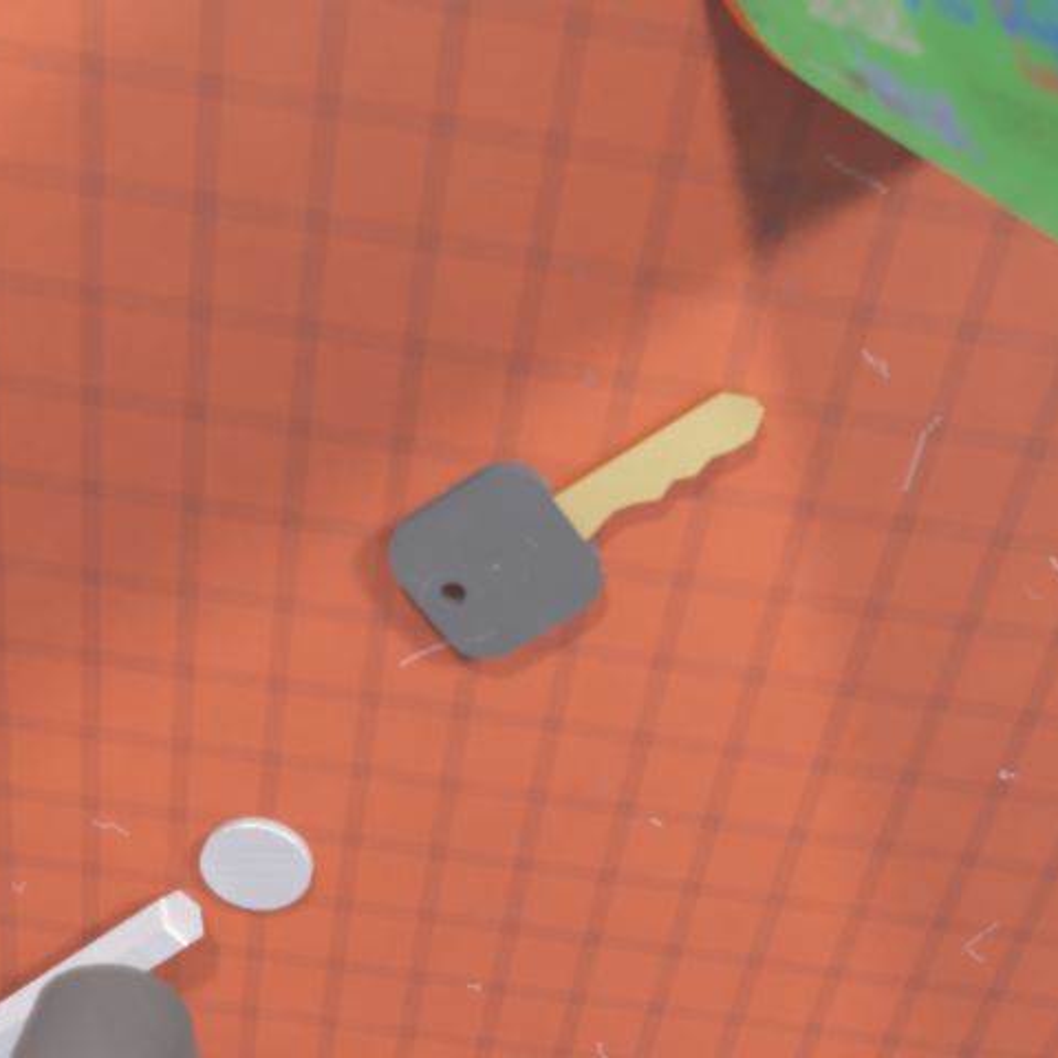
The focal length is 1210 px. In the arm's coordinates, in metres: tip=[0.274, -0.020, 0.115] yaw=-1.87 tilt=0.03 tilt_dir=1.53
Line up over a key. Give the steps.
Key: at (545, 530)
Where the gripper would land: (613, 564)
Gap right in the picture ≈ -0.010 m
Gap up in the picture ≈ 0.007 m
Picture right, in the arm's axes = (cos(yaw), sin(yaw)) = (cos(-1.87), sin(-1.87)) = (-0.295, -0.956)
Picture up, in the arm's axes = (-sin(yaw), cos(yaw)) = (0.956, -0.295)
Move = gap right * picture right + gap up * picture up = -0.010 * (-0.295, -0.956) + 0.007 * (0.956, -0.295) = (0.010, 0.007) m
Goal = tip + move = (0.274, -0.020) + (0.010, 0.007) = (0.284, -0.013) m
Length of the move = sqrt(0.010^2 + 0.007^2) = 0.012 m
Lined up before the move (within 0.02 m)? 0.012 < 0.02, so yes
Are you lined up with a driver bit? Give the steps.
Driver bit: at (120, 944)
Where the gripper would land: (613, 564)
Gap right in the picture ≈ -0.080 m
Gap up in the picture ≈ -0.067 m
Picture right, in the arm's axes = (cos(yaw), sin(yaw)) = (cos(-1.87), sin(-1.87)) = (-0.295, -0.956)
Picture up, in the arm's axes = (-sin(yaw), cos(yaw)) = (0.956, -0.295)
Move = gap right * picture right + gap up * picture up = -0.080 * (-0.295, -0.956) + (-0.067) * (0.956, -0.295) = (-0.040, 0.096) m
Goal = tip + move = (0.274, -0.020) + (-0.040, 0.096) = (0.234, 0.076) m
Length of the move = sqrt((-0.040)^2 + 0.096^2) = 0.104 m
Lined up (within 0.02 m)? 0.104 >= 0.02, so no
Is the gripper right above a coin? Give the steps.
Coin: at (256, 862)
Where the gripper would land: (613, 564)
Gap right in the picture ≈ -0.057 m
Gap up in the picture ≈ -0.053 m
Picture right, in the arm's axes = (cos(yaw), sin(yaw)) = (cos(-1.87), sin(-1.87)) = (-0.295, -0.956)
Picture up, in the arm's axes = (-sin(yaw), cos(yaw)) = (0.956, -0.295)
Move = gap right * picture right + gap up * picture up = -0.057 * (-0.295, -0.956) + (-0.053) * (0.956, -0.295) = (-0.034, 0.070) m
Goal = tip + move = (0.274, -0.020) + (-0.034, 0.070) = (0.240, 0.050) m
Length of the move = sqrt((-0.034)^2 + 0.070^2) = 0.078 m
Lined up (within 0.02 m)? 0.078 >= 0.02, so no
